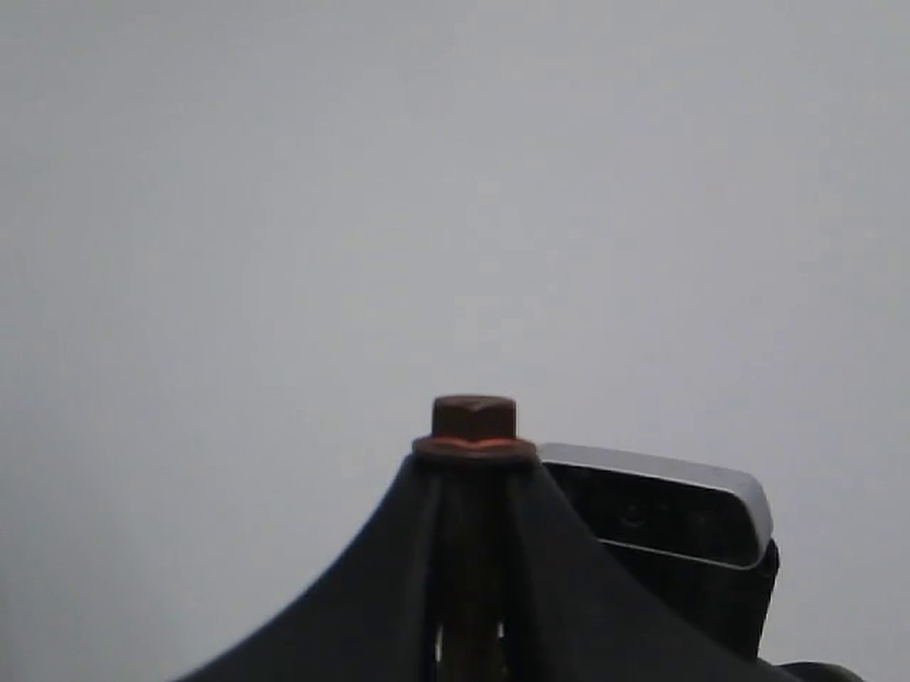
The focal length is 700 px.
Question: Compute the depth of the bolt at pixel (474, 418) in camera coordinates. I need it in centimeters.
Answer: 10.8

